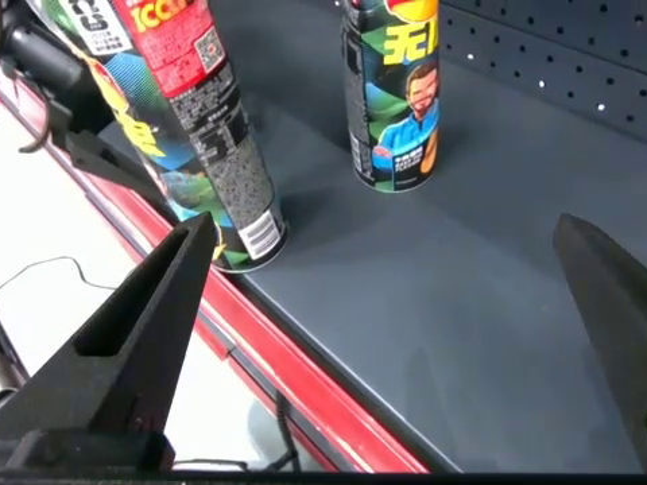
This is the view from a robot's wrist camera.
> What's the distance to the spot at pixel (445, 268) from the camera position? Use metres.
About 0.29 metres from the camera.
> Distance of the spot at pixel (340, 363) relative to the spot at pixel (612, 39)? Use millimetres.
It comes to 299 millimetres.
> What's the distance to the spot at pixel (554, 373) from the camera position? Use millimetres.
It's roughly 240 millimetres from the lens.
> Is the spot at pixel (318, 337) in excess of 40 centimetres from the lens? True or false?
false
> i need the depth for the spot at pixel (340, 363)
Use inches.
10 inches or so.
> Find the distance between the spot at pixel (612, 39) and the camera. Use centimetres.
I'd say 31 centimetres.
